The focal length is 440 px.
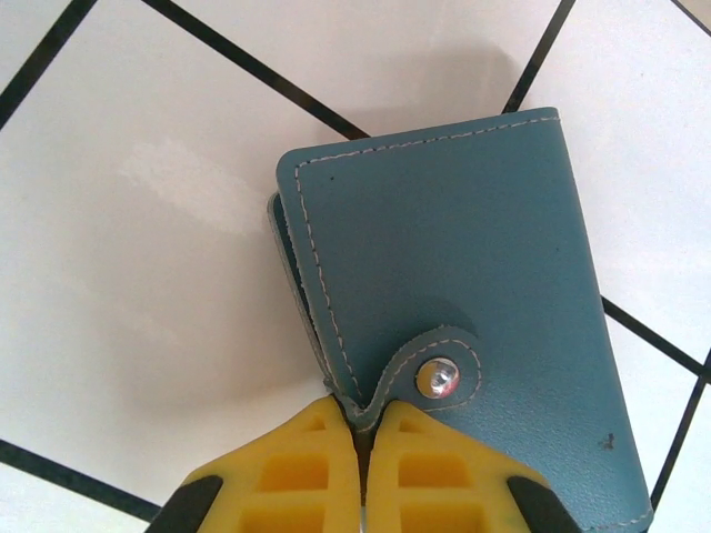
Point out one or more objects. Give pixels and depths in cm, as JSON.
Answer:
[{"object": "blue-grey snap wallet", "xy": [444, 278], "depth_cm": 9.7}]

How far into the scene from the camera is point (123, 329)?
95 mm

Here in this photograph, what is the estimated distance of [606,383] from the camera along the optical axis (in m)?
0.107

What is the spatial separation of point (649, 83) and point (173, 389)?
6.31 inches

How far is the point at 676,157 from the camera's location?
0.136 meters

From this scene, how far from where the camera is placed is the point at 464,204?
9.9cm

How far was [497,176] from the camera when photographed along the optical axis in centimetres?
10.1

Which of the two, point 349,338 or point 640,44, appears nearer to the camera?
point 349,338

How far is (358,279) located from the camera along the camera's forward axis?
9.2 centimetres

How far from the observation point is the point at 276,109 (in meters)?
0.105

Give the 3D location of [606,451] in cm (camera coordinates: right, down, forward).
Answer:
(6.1, 4.4, 10.6)

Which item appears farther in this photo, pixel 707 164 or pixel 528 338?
pixel 707 164

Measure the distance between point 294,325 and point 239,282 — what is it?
0.017 meters

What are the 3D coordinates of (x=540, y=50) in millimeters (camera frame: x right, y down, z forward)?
(54, -63, 125)

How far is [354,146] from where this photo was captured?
9.3cm

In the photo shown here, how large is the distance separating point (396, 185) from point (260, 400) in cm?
5.8

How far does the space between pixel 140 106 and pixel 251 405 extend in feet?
0.238
